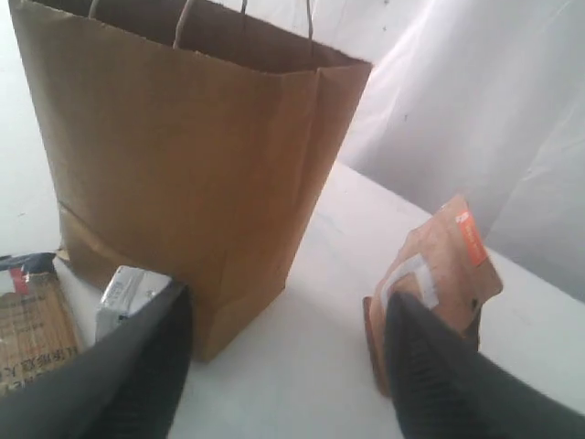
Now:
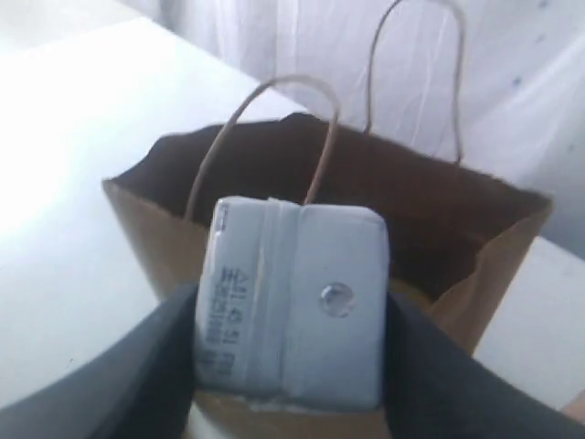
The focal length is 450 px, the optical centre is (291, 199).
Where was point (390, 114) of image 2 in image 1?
hidden
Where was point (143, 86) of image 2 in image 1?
hidden
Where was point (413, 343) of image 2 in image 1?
on the gripper
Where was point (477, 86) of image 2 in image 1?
hidden
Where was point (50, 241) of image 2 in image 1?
out of view
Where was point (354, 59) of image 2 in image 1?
hidden
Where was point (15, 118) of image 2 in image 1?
out of view
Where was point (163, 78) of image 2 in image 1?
hidden
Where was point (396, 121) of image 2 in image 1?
hidden
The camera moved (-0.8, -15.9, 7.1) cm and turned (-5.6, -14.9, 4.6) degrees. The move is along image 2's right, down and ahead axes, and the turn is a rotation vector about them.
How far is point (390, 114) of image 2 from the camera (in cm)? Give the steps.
Same point in image 1: hidden, so can't triangulate
Depth ≈ 83.5 cm
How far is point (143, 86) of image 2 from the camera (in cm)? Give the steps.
Same point in image 1: hidden, so can't triangulate
Depth ≈ 93.1 cm
